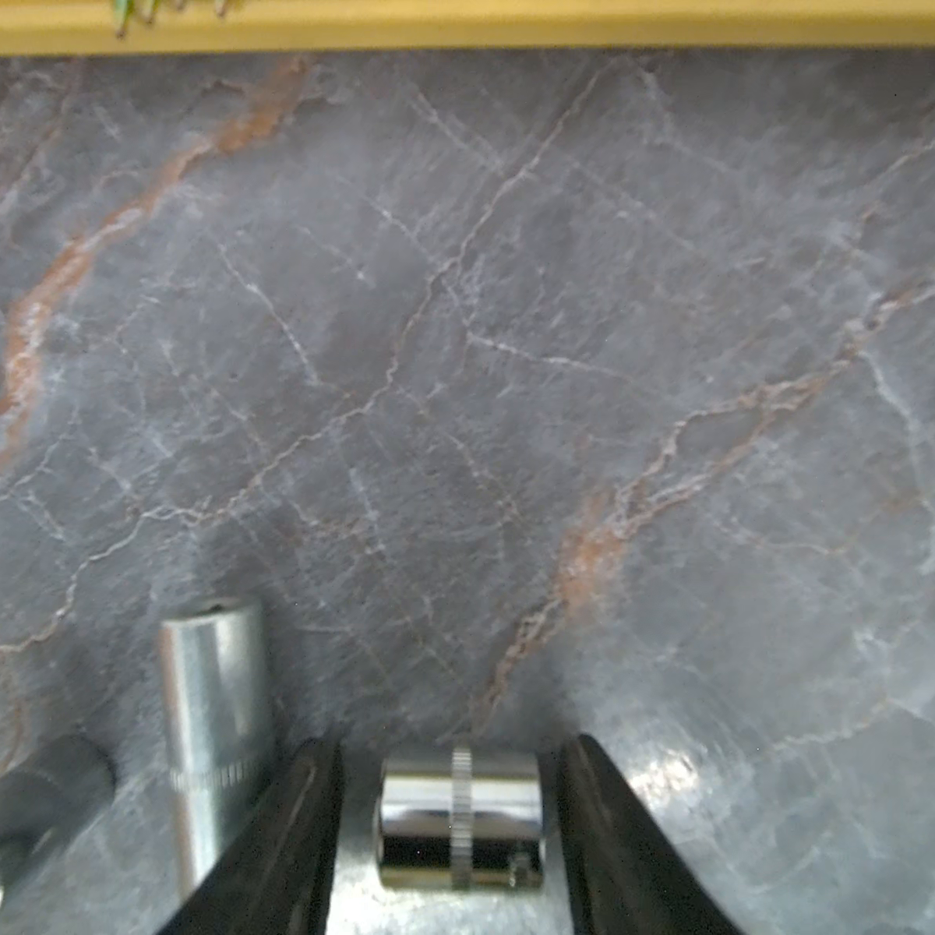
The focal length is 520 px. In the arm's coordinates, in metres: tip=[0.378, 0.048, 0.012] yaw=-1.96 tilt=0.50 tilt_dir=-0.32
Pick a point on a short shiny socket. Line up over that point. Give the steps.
Short shiny socket: at (460, 816)
Where the gripper would land: (451, 764)
Offset right in the picture ≈ 0.002 m
Offset up in the picture ≈ -0.002 m
Picture right, in the arm's axes = (cos(yaw), sin(yaw)) = (cos(-1.96), sin(-1.96)) = (-0.379, -0.925)
Picture up, in the arm's axes = (-sin(yaw), cos(yaw)) = (0.925, -0.379)
Move = offset right * picture right + offset up * picture up = 0.002 * (-0.379, -0.925) + (-0.002) * (0.925, -0.379) = (-0.003, -0.001) m
Target = tip + move = (0.378, 0.048) + (-0.003, -0.001) = (0.375, 0.047) m
Distance to move = sqrt((-0.003)^2 + (-0.001)^2) = 0.003 m
Lined up already (within 0.02 m)? 0.003 < 0.02, so yes
